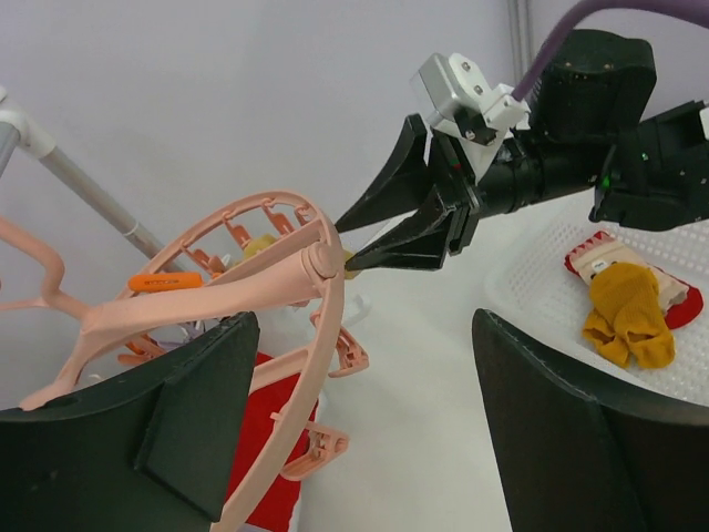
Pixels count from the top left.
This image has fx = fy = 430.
Q1. Say the depth of the point at (585, 72). Measure in inches. Digits only.
A1. 10.0

Q2. Check if the point at (455, 170) is closer to camera than the point at (369, 339). True or false?
A2. true

Q3. What's the camera's distance to the point at (293, 22), in inches? Digits only.
A3. 22.6

Q4. Tell me how far it is between the point at (455, 170) and the point at (271, 19). Measure in inches. Digits only.
A4. 16.1

